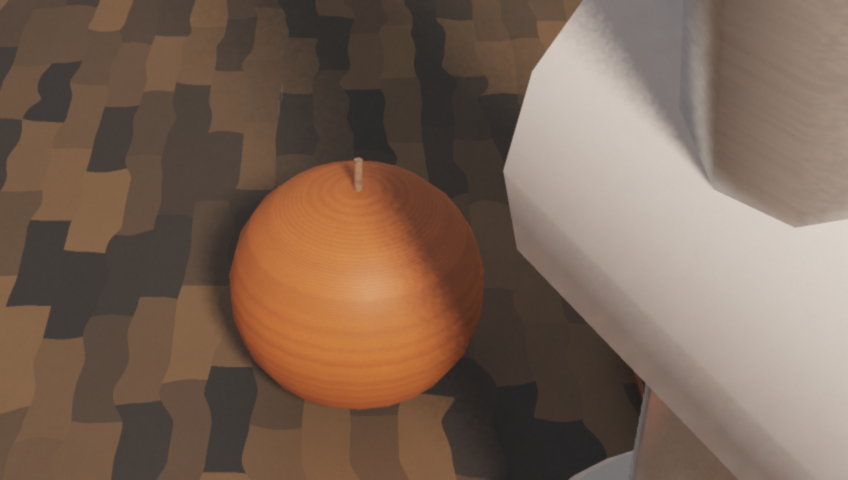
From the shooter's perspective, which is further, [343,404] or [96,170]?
[96,170]

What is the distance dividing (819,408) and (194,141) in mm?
375

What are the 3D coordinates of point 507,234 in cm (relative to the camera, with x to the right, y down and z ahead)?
(3.1, -0.2, 50.2)

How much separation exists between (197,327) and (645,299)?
245mm

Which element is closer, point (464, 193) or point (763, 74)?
point (763, 74)

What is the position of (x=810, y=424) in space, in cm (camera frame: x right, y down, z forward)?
(5.9, 2.8, 20.9)

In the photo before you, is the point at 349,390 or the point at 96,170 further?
the point at 96,170

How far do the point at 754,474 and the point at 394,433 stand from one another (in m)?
0.201

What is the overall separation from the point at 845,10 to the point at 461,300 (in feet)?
0.731

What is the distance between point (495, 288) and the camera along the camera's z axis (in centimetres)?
47.7

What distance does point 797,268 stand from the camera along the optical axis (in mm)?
211

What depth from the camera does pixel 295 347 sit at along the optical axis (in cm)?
38.8

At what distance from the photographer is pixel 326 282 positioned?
382 millimetres

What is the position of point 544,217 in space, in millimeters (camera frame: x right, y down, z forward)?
(23, -4, 264)

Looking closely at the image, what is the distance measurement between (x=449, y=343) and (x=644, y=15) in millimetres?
171

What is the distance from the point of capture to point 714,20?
20.8cm

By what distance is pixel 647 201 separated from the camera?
23.6 cm

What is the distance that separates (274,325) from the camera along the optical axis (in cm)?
39.0

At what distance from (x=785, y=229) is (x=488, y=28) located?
0.425 metres

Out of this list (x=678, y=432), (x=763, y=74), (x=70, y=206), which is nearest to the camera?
(x=763, y=74)

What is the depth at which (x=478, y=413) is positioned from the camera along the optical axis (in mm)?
428

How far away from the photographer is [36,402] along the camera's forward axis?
42.5cm

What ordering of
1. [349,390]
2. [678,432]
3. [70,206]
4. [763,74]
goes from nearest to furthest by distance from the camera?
[763,74]
[678,432]
[349,390]
[70,206]
